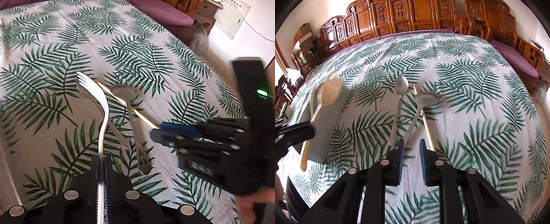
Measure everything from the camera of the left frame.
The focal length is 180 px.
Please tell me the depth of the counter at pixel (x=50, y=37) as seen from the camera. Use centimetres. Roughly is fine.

34cm

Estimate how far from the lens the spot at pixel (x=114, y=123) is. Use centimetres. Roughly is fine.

26cm

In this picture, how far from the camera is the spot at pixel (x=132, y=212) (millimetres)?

72mm

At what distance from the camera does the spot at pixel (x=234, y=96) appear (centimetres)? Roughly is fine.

45cm

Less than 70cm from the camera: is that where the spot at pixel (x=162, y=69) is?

Yes

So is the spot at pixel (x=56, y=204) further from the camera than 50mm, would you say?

Yes

